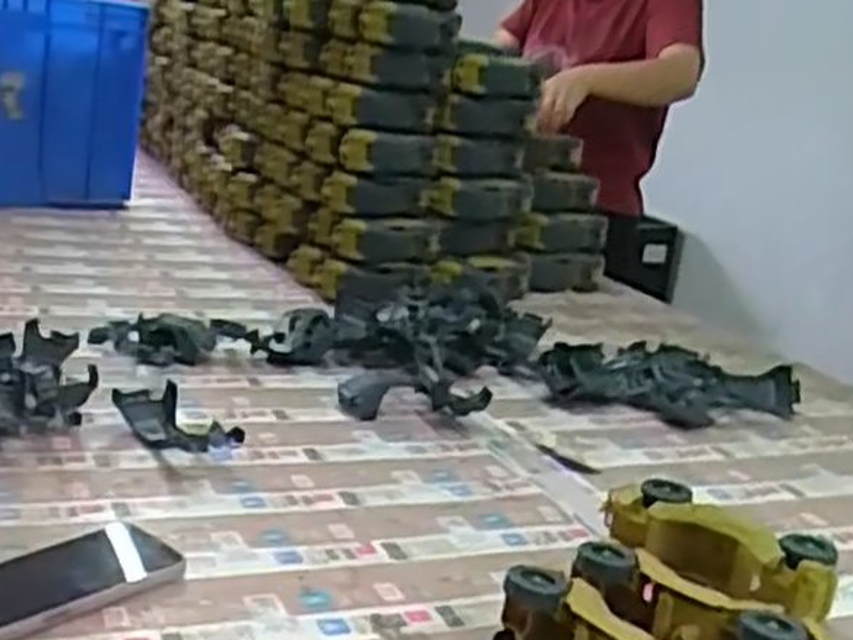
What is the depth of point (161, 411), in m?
0.985
